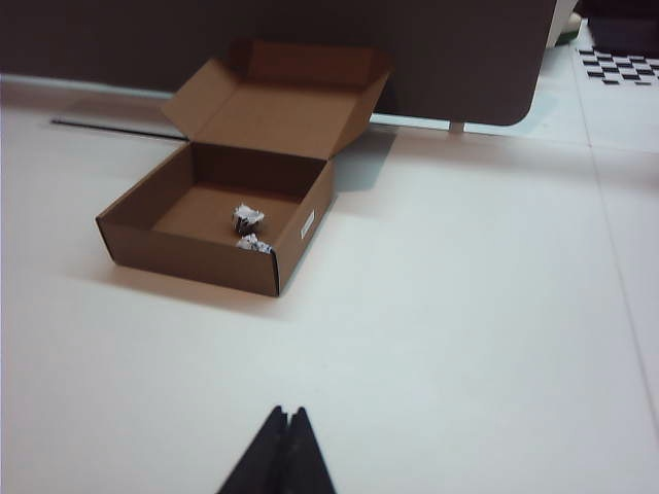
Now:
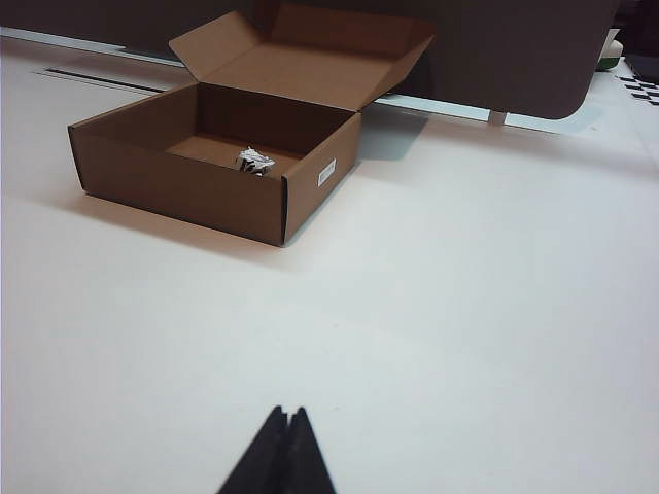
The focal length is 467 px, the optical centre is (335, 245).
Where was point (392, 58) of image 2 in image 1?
[357, 89]
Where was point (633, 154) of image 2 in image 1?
[578, 153]
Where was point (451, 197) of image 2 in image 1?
[413, 225]
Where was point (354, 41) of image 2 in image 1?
[322, 75]
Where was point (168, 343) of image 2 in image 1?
[202, 395]
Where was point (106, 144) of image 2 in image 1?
[128, 231]
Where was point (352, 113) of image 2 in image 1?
[325, 162]
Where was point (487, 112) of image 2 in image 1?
[447, 123]
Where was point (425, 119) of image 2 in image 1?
[393, 136]
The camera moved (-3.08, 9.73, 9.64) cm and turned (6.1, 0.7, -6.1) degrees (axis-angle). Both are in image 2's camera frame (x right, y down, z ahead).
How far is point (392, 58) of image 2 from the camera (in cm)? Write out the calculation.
Same point in image 1: (357, 89)
Lens distortion: small
With the camera's turn undone = (357, 89) rotated by (-6.1, -0.7, 6.1) degrees = (364, 145)
Disparity in y = 145 − 58 = 87 px
Pixels from centre = 145 − 245 = -100 px
Depth = (focal length × move down − pixels from centre × move ahead) ÷ disparity = (467 × 9.73 − (-100) × 9.64) ÷ 87 = (4543.91 − (-964)) ÷ 87 = 5507.91 ÷ 87 = 63.3 cm
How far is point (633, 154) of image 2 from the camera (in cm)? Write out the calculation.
Same point in image 1: (578, 153)
Lens distortion: small
With the camera's turn undone = (578, 153) rotated by (-6.1, -0.7, 6.1) degrees = (574, 229)
Disparity in y = 229 − 154 = 75 px
Pixels from centre = 229 − 245 = -16 px
Depth = (focal length × move down − pixels from centre × move ahead) ÷ disparity = (467 × 9.73 − (-16) × 9.64) ÷ 75 = (4543.91 − (-154.24)) ÷ 75 = 4698.15 ÷ 75 = 62.6 cm
